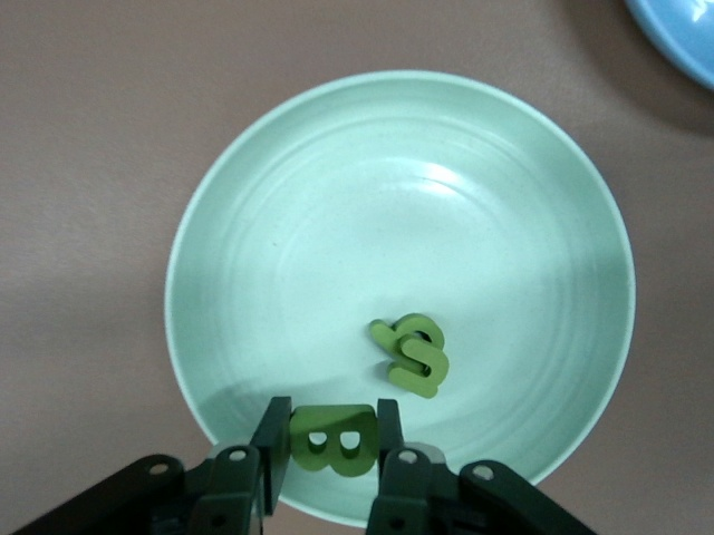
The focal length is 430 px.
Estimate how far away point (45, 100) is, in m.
0.19
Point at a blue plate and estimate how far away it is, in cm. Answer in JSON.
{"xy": [677, 25], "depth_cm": 18.3}
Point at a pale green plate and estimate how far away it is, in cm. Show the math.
Location: (387, 195)
Endpoints: (177, 237), (634, 296)
Span in the image = sqrt((634 - 177)^2 + (296 - 237)^2) = 461 px
Real span: about 19.2 cm
Depth = focal length * real span / span in the image = 430 * 19.2 / 461 = 17.9 cm
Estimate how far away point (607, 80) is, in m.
0.20
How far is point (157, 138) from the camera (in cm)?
19.8
